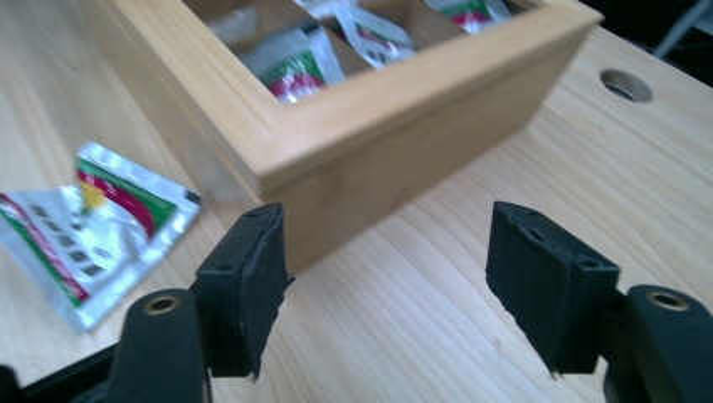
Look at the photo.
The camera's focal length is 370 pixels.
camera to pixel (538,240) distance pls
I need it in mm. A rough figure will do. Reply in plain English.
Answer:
The camera is 79 mm from pixel (538,240).
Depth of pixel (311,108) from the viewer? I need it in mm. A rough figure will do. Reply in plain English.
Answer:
125 mm or so.
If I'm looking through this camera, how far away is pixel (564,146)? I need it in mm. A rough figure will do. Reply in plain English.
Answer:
I'd say 273 mm.
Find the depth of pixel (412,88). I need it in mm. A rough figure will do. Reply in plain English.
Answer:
Close to 140 mm.
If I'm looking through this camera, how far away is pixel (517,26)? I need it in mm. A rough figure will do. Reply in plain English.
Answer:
About 187 mm.
